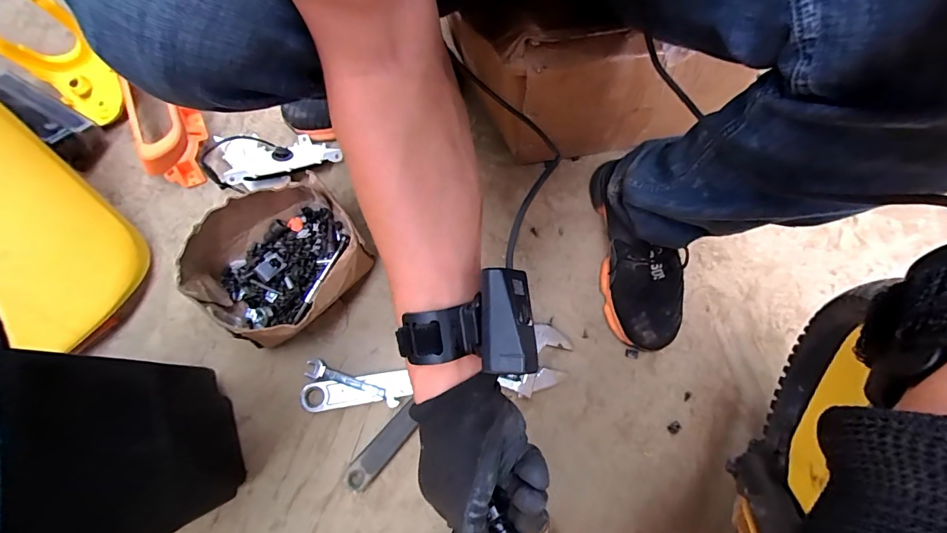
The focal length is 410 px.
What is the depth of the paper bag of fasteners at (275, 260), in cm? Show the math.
Edge pixels: (206, 313), (338, 203)
Physical size ≈ 22.5 cm
Size in the image = √((338 − 206)² + (313 − 203)²) = 172 px
Depth = focal length × physical size ÷ size in the image = 410 × 22.5 ÷ 172 = 53.6 cm
